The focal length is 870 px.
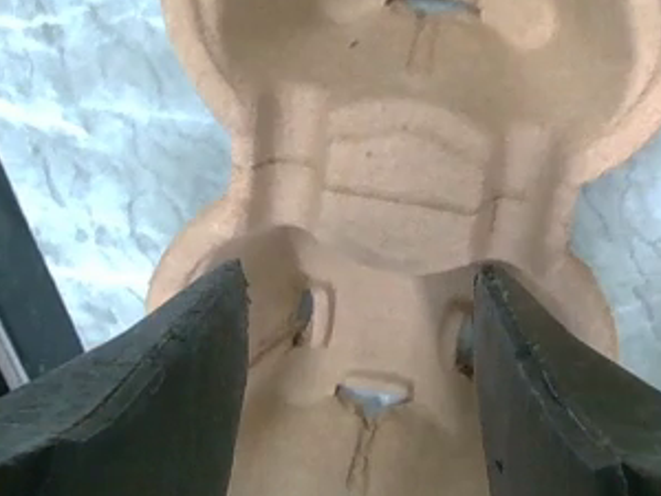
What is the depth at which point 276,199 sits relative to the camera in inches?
5.73

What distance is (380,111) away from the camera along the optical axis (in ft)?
0.458

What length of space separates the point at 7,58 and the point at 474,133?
0.467 ft

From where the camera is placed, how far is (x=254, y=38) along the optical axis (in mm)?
141

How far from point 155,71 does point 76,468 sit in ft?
0.533

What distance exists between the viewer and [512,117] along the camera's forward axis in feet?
0.459

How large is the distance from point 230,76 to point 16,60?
11.4 centimetres

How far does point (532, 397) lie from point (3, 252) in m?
0.202

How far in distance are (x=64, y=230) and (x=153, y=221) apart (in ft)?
0.085

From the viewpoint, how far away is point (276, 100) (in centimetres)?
14.2

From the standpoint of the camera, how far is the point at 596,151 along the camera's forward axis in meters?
0.135

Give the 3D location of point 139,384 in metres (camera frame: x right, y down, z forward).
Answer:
(-0.020, 0.014, 0.095)

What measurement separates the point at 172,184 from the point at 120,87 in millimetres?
29

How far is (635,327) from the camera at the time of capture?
0.231 metres

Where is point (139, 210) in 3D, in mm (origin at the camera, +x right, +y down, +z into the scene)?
(-51, -11, 239)

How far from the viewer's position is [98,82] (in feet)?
0.739

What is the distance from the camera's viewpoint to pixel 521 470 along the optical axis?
96mm

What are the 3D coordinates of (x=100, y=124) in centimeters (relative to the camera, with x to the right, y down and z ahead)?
(-6.0, -3.3, 23.0)
